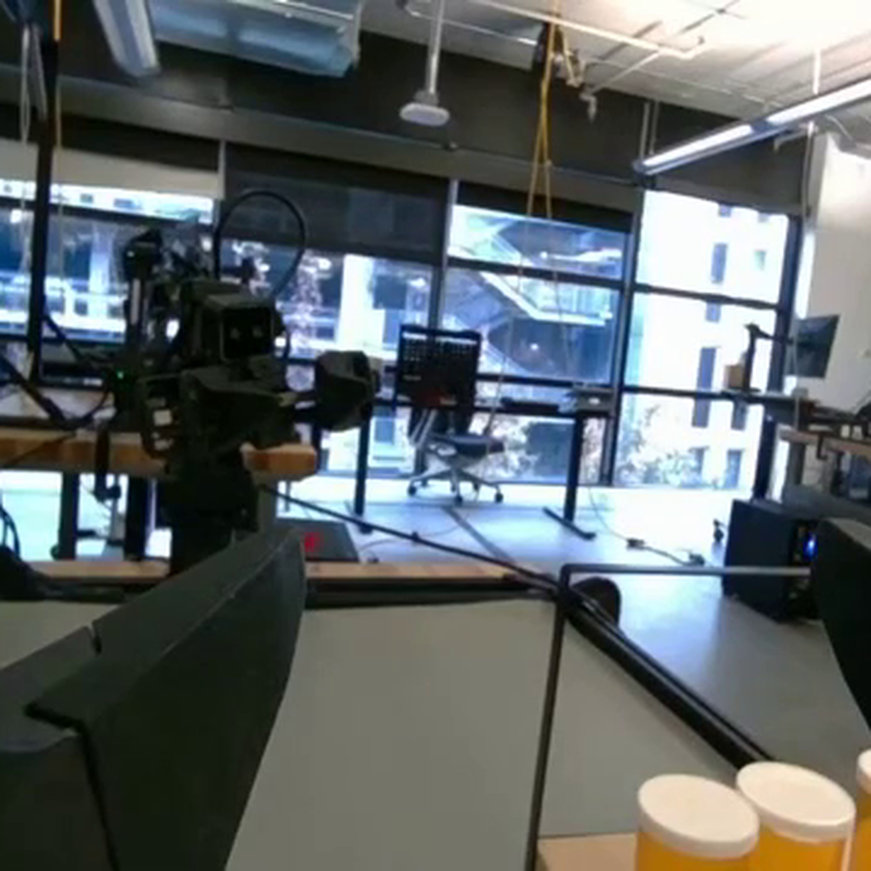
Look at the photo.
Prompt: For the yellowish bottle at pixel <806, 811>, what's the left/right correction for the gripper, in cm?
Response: For the yellowish bottle at pixel <806, 811>: 10.6 centimetres right.

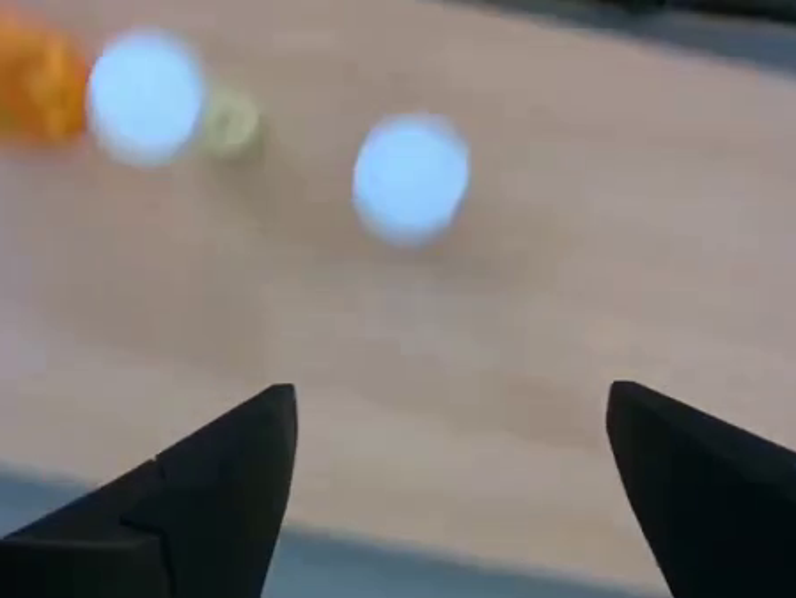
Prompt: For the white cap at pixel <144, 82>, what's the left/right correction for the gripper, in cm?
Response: For the white cap at pixel <144, 82>: 7.3 centimetres left.

